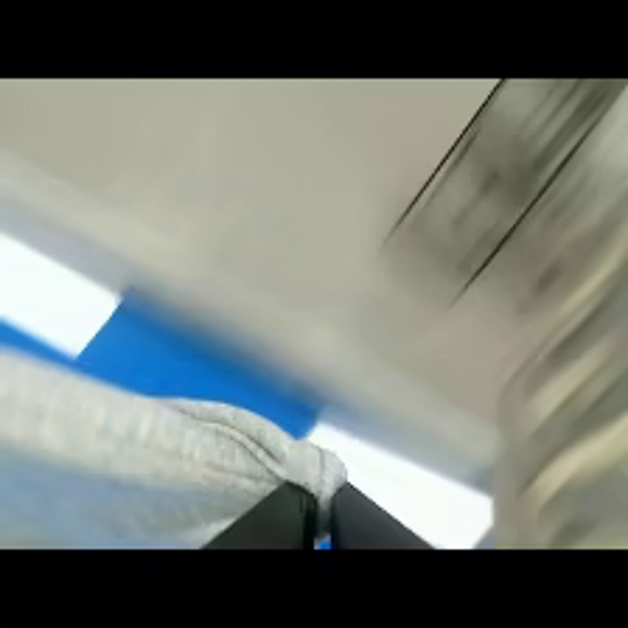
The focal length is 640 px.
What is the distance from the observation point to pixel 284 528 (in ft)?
0.41

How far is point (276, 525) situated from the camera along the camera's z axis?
0.12m

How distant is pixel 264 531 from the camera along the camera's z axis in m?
0.12

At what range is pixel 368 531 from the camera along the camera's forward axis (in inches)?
4.85
